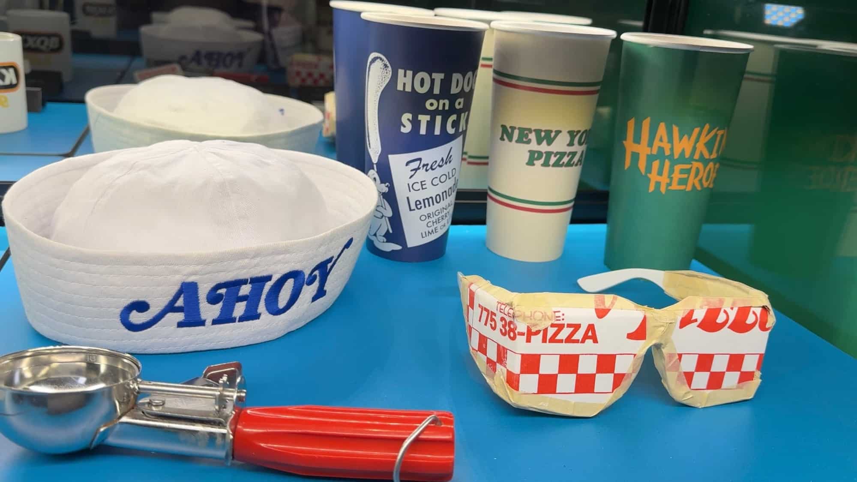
[request] From the camera, how far is the point at (37, 190), in m? Digits only.
[reply] 0.613
[request] From the camera, how far is the novelty paper sunglasses, in m? Digits only.
[reply] 0.558
[request] From the camera, how far is the point at (711, 102), in m? Digits only.
[reply] 0.676
[request] From the camera, how far is the white paper cup at (539, 132), in m? Digits only.
[reply] 0.713
[request] From the camera, how far is the blue paper cup at (416, 128), in m? Digits only.
[reply] 0.694
[request] From the camera, how far is the green paper cup at (667, 144), in m? Digits only.
[reply] 0.685
[request] Calculate the distance from the novelty paper sunglasses at (618, 341) to the green paper cup at (667, 144). Use m. Digits only.
[reply] 0.185
